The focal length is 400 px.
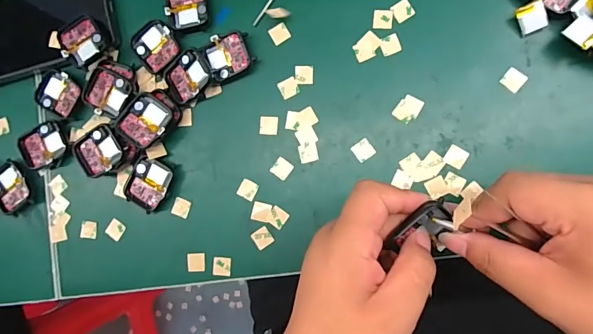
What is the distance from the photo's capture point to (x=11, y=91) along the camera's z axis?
0.39 metres

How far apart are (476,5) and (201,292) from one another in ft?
3.31

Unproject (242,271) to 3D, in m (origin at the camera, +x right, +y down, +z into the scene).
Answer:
(-0.045, 0.089, 0.346)

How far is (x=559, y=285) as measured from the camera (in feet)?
0.65

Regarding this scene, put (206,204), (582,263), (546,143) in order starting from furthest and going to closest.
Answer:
(206,204), (546,143), (582,263)

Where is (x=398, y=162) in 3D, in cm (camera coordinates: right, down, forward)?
(8.4, -0.4, 32.0)

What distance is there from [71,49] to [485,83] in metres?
0.35

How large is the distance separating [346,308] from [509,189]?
109 mm

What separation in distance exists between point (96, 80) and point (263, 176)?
0.559ft

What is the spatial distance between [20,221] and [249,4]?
0.29m

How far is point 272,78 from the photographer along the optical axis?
0.34 meters

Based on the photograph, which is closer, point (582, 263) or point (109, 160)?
point (582, 263)

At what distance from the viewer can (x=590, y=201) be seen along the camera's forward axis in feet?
0.61

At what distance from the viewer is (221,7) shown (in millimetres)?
347

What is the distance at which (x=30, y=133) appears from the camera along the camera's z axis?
0.37 m

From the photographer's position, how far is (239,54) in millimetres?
337

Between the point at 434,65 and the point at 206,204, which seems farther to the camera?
the point at 206,204

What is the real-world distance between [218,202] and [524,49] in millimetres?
280

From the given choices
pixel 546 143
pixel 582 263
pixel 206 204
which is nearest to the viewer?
pixel 582 263

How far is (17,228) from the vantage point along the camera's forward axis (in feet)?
1.27

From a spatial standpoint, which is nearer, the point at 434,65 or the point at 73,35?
the point at 434,65

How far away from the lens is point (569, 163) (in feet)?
0.98

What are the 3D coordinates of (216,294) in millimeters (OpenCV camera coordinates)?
(-216, 343, 1099)
